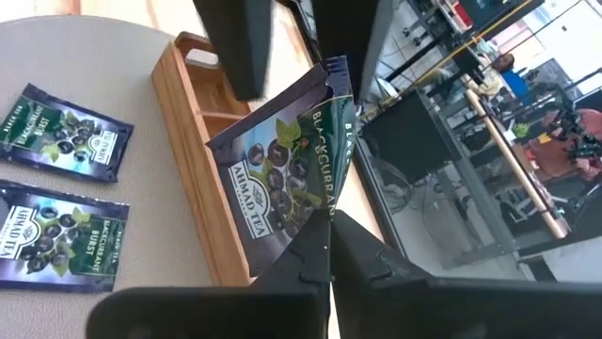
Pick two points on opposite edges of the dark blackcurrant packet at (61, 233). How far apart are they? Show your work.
Physical span ≈ 6.4 cm
Endpoints: (58, 290), (64, 193)
Span in the image = √((64 - 58)² + (290 - 193)²) = 97 px
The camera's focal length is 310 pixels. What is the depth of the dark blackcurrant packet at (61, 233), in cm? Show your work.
Depth = focal length × physical span / span in the image = 310 × 6.4 / 97 = 20.5 cm
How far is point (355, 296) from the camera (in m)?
0.070
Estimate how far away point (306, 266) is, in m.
0.065
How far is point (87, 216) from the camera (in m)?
0.213
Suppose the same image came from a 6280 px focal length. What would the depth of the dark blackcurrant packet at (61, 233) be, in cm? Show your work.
Depth = focal length × physical span / span in the image = 6280 × 6.4 / 97 = 414.4 cm
